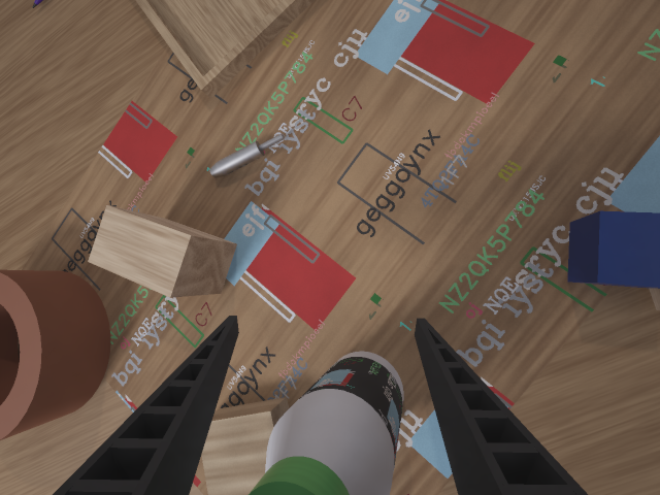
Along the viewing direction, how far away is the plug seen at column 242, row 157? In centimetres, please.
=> 22.6
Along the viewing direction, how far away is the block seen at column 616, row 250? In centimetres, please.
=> 14.9
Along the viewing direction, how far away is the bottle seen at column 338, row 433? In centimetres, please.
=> 11.1
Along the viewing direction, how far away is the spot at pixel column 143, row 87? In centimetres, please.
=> 26.6
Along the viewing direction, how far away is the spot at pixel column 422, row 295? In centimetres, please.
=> 19.9
